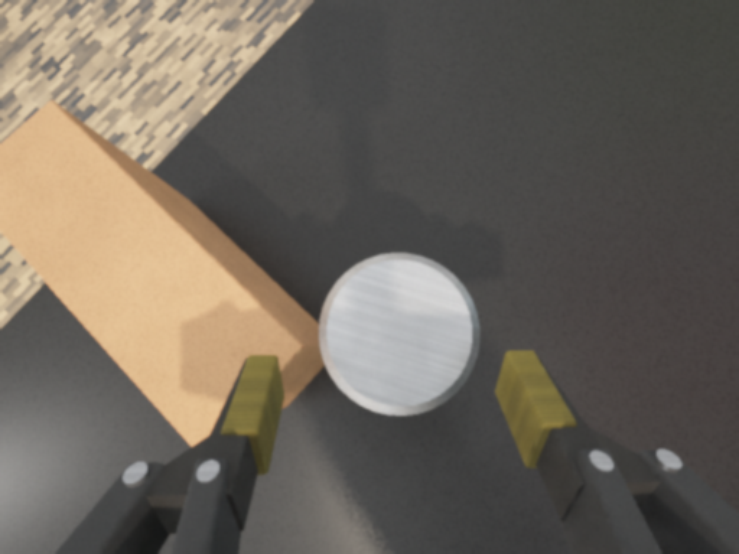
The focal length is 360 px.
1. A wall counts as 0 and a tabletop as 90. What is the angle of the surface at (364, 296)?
approximately 90 degrees
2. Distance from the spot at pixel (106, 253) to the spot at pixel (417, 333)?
approximately 138 millimeters
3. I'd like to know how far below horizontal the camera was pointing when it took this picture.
approximately 79 degrees
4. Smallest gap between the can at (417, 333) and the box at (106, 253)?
approximately 5 millimeters
